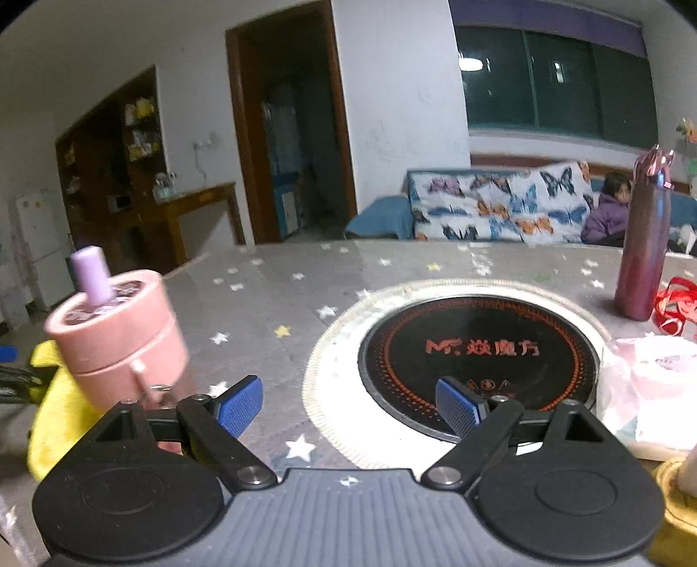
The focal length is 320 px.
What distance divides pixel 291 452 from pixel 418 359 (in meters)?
0.141

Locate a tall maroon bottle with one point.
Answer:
(643,253)

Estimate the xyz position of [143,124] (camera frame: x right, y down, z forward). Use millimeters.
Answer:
(-1989, -1729, 2355)

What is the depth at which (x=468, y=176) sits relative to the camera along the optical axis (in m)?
1.647

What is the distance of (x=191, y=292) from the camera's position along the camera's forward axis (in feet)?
1.623

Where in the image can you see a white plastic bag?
(654,384)

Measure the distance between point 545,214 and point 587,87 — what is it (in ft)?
5.309

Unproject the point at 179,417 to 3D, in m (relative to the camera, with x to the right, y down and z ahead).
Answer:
(-0.048, 0.033, 0.080)

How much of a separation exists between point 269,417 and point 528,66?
3.000 m

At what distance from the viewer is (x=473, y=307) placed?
35.4cm

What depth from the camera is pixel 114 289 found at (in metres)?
0.157

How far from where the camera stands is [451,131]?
5.734ft

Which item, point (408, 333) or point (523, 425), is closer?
point (523, 425)

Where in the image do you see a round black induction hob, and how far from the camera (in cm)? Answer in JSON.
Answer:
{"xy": [479, 349], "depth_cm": 28.2}

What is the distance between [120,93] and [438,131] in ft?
9.740

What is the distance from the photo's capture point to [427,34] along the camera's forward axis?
1476 millimetres

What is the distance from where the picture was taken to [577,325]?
286mm

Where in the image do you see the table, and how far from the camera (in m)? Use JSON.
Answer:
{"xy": [279, 301], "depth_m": 0.419}

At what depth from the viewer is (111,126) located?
271.2 centimetres

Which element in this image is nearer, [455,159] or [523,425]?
[523,425]

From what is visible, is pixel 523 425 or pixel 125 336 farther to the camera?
pixel 125 336
